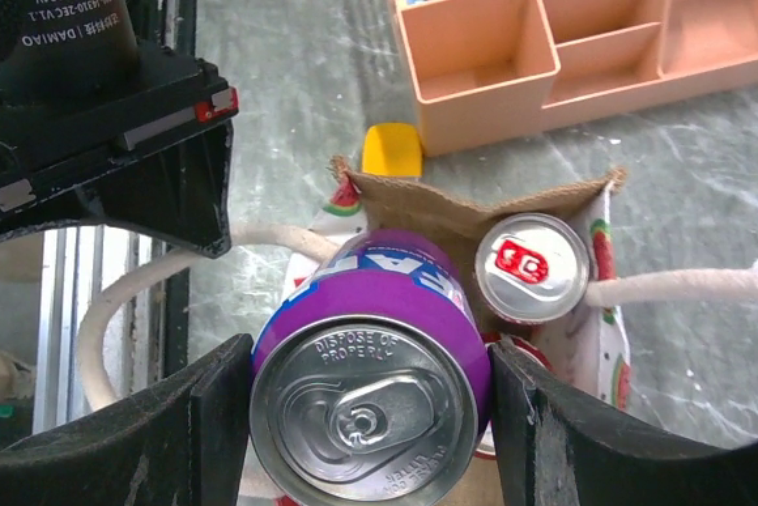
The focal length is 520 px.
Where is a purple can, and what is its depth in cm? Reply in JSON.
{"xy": [369, 415], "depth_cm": 12.1}
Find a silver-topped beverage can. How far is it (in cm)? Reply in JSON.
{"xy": [532, 258], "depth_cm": 23.7}
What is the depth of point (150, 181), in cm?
20.3
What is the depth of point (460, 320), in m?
0.13
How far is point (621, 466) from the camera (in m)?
0.06
